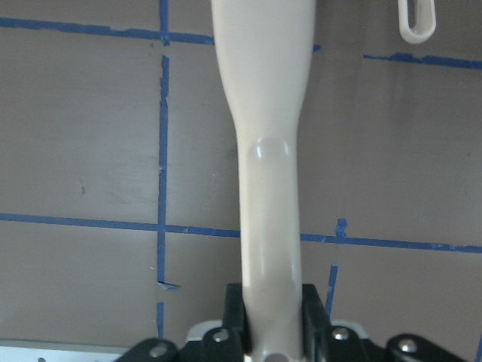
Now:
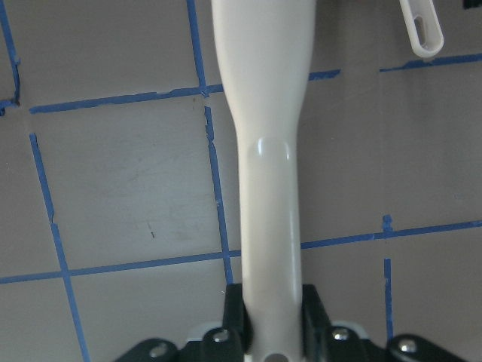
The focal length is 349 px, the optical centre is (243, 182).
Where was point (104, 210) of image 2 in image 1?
[32, 151]
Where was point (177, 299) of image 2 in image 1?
[99, 266]
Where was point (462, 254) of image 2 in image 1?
[415, 275]
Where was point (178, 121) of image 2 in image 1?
[130, 67]
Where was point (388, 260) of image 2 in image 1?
[336, 268]
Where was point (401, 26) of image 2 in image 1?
[396, 11]
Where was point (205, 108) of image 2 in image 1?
[163, 57]
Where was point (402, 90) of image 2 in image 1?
[384, 84]
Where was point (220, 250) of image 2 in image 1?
[156, 221]
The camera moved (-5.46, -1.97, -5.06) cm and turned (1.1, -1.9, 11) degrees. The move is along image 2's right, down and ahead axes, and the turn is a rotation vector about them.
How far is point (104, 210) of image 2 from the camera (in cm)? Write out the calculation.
Same point in image 1: (32, 151)
Lens distortion: small
With the camera's turn undone = (32, 151) rotated by (-1.1, 1.9, -11) degrees = (46, 197)
Shift in x = 46 - 104 = -58 px
Pixels from centre = 46 - 243 = -197 px
Depth = (focal length * move right - pixels from centre * move ahead) / shift = (349 * (-5.46) - (-197) * (-5.06)) / (-58) = (-1905.54 - 996.82) / (-58) = -2902.36 / (-58) = 50.0 cm
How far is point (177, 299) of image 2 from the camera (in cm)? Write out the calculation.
Same point in image 1: (99, 266)
Lens distortion: small
With the camera's turn undone = (99, 266) rotated by (-1.1, 1.9, -11) degrees = (131, 297)
Shift in x = 131 - 177 = -46 px
Pixels from centre = 131 - 243 = -112 px
Depth = (focal length * move right - pixels from centre * move ahead) / shift = (349 * (-5.46) - (-112) * (-5.06)) / (-46) = (-1905.54 - 566.72) / (-46) = -2472.26 / (-46) = 53.7 cm
